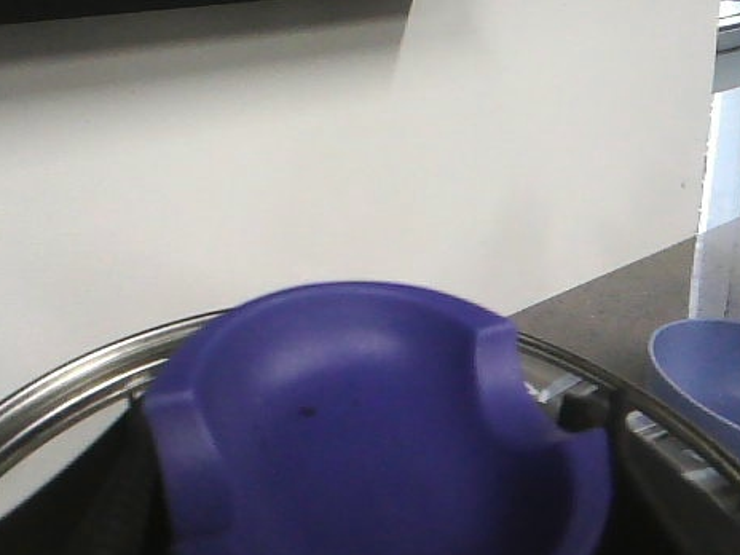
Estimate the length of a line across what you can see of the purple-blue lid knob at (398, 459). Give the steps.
Physical size ≈ 5.5 cm
Edges: (158, 459), (610, 459)
Apparent size = 610 - 158 = 452 px
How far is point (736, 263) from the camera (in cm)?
76.8
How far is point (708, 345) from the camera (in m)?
0.544
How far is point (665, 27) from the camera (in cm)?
68.9
